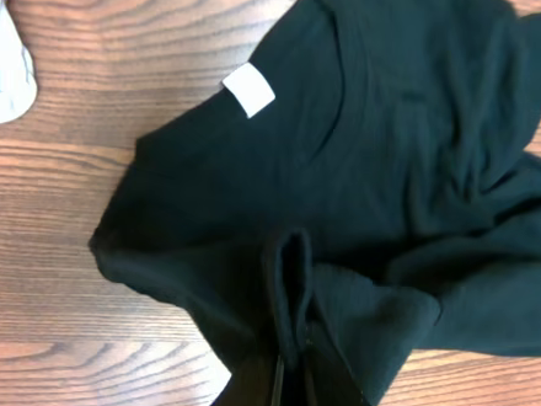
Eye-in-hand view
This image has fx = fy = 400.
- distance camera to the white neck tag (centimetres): 30.4
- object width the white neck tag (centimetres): 2.6
